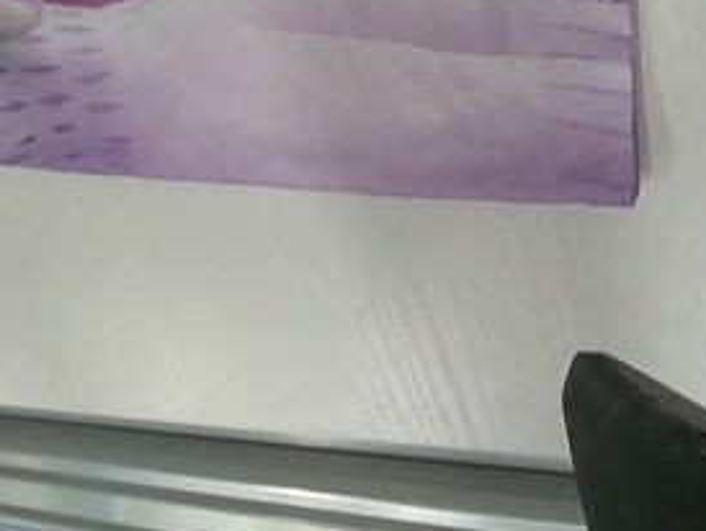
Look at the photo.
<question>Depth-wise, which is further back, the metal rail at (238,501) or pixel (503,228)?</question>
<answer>the metal rail at (238,501)</answer>
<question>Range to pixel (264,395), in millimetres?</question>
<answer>372 mm</answer>
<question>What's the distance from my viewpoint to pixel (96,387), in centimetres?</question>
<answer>41.0 cm</answer>
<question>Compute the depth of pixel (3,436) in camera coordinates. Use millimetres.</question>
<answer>465 mm</answer>
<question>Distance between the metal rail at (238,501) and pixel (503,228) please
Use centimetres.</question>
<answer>19.5 cm</answer>
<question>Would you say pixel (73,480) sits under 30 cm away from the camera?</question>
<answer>no</answer>
